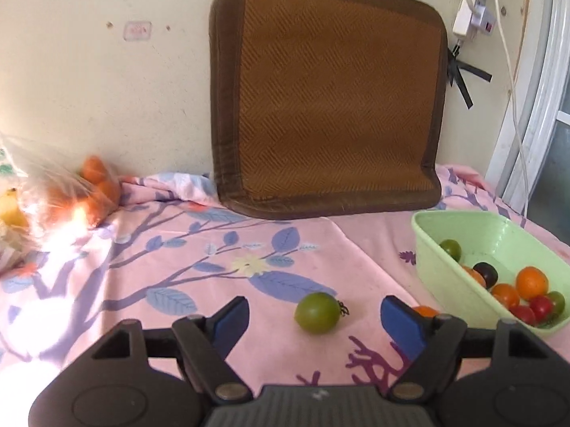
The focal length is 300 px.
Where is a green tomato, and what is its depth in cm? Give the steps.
Position in the image: (317, 312)
Opposite edges: (305, 331), (330, 294)
Size in the image = sqrt((330 - 305)^2 + (331 - 294)^2) = 45 px
Physical size ≈ 2.9 cm
Depth = focal length * physical size / size in the image = 300 * 2.9 / 45 = 19.3 cm
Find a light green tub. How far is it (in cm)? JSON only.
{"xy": [445, 273], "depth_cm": 21.9}
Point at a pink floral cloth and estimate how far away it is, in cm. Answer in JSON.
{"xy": [192, 261], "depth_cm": 23.7}
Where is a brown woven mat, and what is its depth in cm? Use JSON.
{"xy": [329, 93], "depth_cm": 36.8}
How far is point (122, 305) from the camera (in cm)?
17.5
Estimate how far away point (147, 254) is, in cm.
23.2
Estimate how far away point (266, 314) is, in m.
0.202
